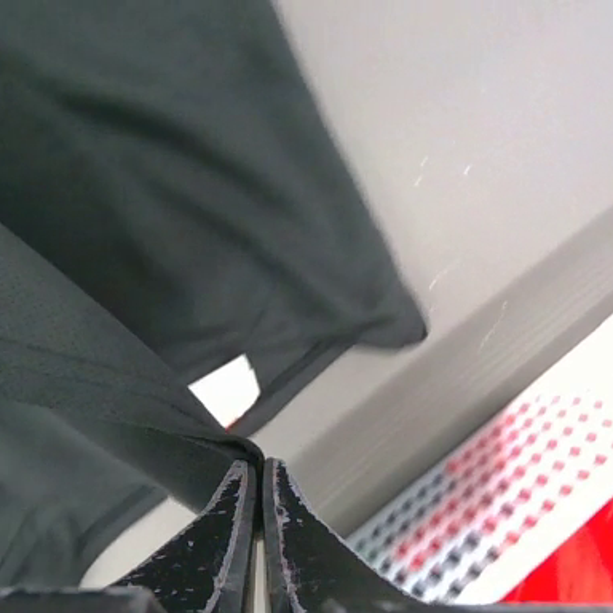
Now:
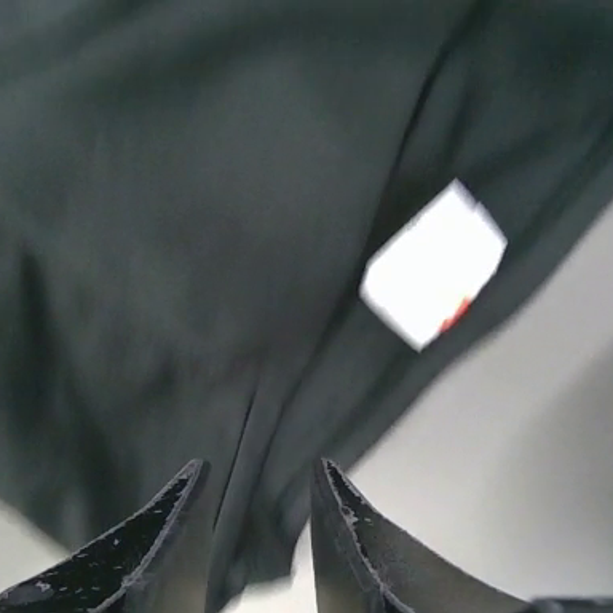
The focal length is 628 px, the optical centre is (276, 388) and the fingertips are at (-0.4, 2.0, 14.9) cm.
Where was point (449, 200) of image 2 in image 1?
[238, 362]
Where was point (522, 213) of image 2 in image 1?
[269, 377]
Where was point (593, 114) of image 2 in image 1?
[310, 339]
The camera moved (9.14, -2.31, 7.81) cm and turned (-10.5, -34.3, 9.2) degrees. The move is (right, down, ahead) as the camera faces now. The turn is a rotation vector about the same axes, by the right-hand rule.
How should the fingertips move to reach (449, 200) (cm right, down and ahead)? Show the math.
In image 1: (238, 362)
Lens distortion: small
Corrected for the turn = (238, 362) rotated by (10.5, 34.3, -9.2) degrees = (639, 200)
Shift in x = 639 - 449 = 190 px
Pixels from centre = 639 - 276 = 363 px
Depth = (focal length * move right - pixels from centre * move ahead) / shift = (628 * 9.14 - 363 * 7.81) / 190 = (5739.92 - 2835.03) / 190 = 2904.89 / 190 = 15.3 cm
Right of the camera = (x - centre x) * depth / focal length = (449 - 276) * 15.3 / 628 = 4.2 cm
Down from the camera = (y - centre y) * depth / focal length = (200 - 388) * 15.3 / 628 = -4.6 cm
Offset = (right, down, depth) - fingertips = (4.2, -4.6, 15.3) - (-0.4, 2.0, 14.9) = (4.6, -6.6, 0.4) cm
Between the fingers? no
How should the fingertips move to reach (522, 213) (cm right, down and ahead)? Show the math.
In image 1: (269, 377)
Lens distortion: small
Corrected for the turn = (269, 377) rotated by (10.5, 34.3, -9.2) degrees = (685, 208)
Shift in x = 685 - 522 = 163 px
Pixels from centre = 685 - 276 = 409 px
Depth = (focal length * move right - pixels from centre * move ahead) / shift = (628 * 9.14 - 409 * 7.81) / 163 = (5739.92 - 3194.29) / 163 = 2545.63 / 163 = 15.6 cm
Right of the camera = (x - centre x) * depth / focal length = (522 - 276) * 15.6 / 628 = 6.1 cm
Down from the camera = (y - centre y) * depth / focal length = (213 - 388) * 15.6 / 628 = -4.3 cm
Offset = (right, down, depth) - fingertips = (6.1, -4.3, 15.6) - (-0.4, 2.0, 14.9) = (6.5, -6.3, 0.7) cm
Between the fingers? no
